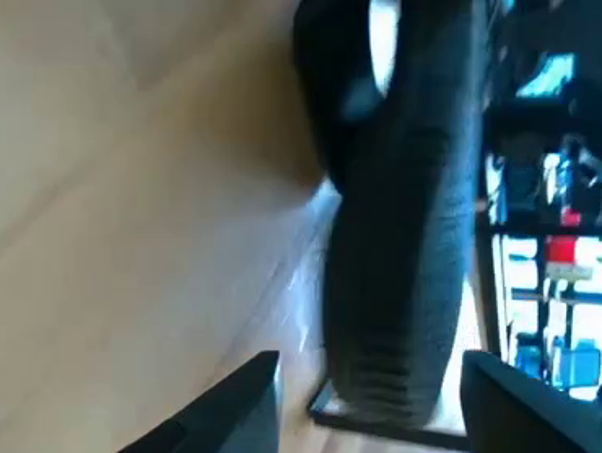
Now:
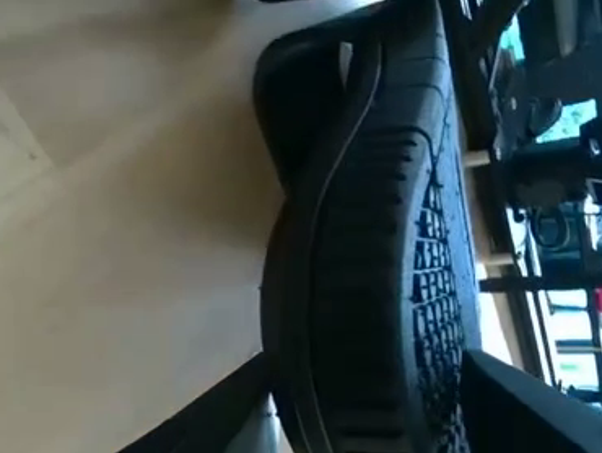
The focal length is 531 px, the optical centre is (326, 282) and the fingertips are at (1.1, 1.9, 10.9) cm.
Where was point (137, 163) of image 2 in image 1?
[198, 93]
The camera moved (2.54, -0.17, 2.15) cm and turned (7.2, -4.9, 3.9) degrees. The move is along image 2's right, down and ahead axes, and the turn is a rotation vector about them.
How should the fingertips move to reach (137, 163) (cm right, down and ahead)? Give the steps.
In image 1: (198, 93)
Lens distortion: small
Corrected for the turn = (198, 93) rotated by (-7.2, 4.9, -3.9) degrees = (239, 175)
Parallax in x = 239 - 137 = 102 px
Pixels from centre = 239 - 326 = -87 px
Depth = (focal length * move right - pixels from centre * move ahead) / parallax = (531 * 2.54 - (-87) * 2.15) / 102 = (1348.74 - (-187.05)) / 102 = 1535.79 / 102 = 15.1 cm
Right of the camera = (x - centre x) * depth / focal length = (137 - 326) * 15.1 / 531 = -5.4 cm
Down from the camera = (y - centre y) * depth / focal length = (163 - 282) * 15.1 / 531 = -3.4 cm
Offset = (right, down, depth) - fingertips = (-5.4, -3.4, 15.1) - (1.1, 1.9, 10.9) = (-6.5, -5.3, 4.2) cm
Between the fingers? no
